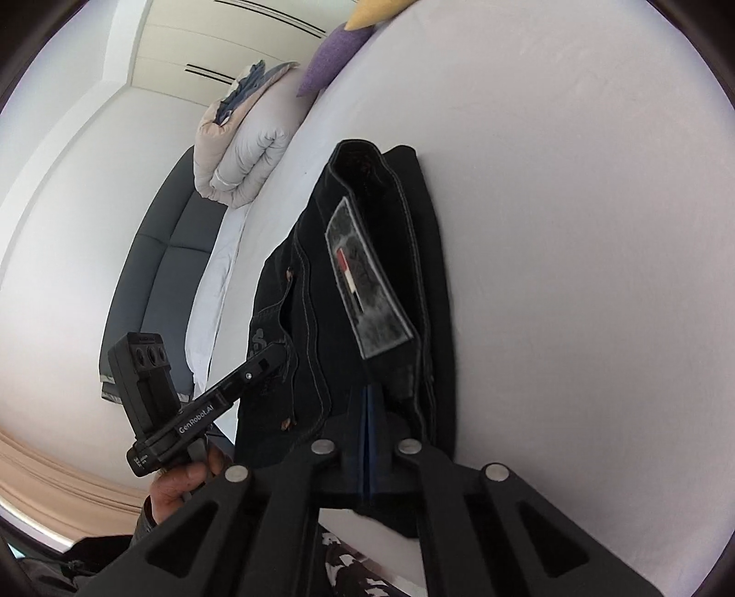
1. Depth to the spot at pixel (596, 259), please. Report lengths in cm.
Roughly 7.4 centimetres from the viewpoint.
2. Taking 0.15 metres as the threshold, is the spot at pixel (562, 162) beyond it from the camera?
no
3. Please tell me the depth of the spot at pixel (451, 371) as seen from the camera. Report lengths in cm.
The camera is 11.8 centimetres from the spot at pixel (451, 371).
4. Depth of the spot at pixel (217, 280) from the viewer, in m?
Its depth is about 1.255 metres.
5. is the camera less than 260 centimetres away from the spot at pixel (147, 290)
yes
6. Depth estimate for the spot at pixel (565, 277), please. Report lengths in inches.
Approximately 3.3 inches.
